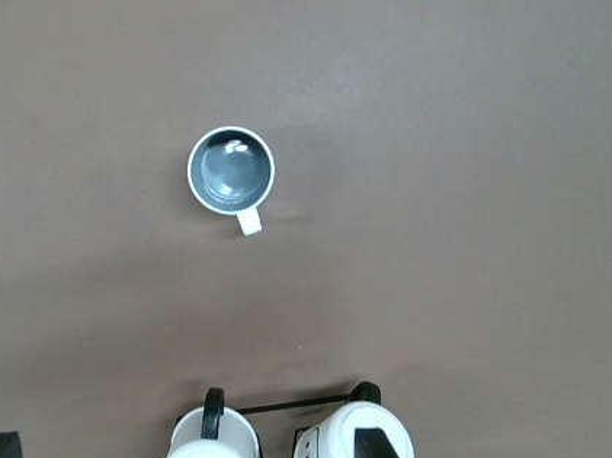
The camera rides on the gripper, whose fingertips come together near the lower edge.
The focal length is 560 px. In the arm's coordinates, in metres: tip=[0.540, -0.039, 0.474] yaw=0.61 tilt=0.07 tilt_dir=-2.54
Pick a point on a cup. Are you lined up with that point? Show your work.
Cup: pixel (230, 166)
Spot straight below the gripper: (243, 239)
Offset right in the image ≈ -0.012 m
Offset up in the image ≈ 0.081 m
Image right, in the arm's axes = (cos(yaw), sin(yaw)) = (cos(0.61), sin(0.61)) = (0.820, 0.573)
Image up, in the arm's axes = (-sin(yaw), cos(yaw)) = (-0.573, 0.820)
Move = offset right × image right + offset up × image up = -0.012 × (0.820, 0.573) + 0.081 × (-0.573, 0.820) = (-0.056, 0.060) m
Target = tip + move = (0.540, -0.039) + (-0.056, 0.060) = (0.484, 0.021) m
Length of the move = √((-0.056)² + 0.060²) = 0.082 m
Lined up (within 0.02 m)? 0.082 ≥ 0.02, so no
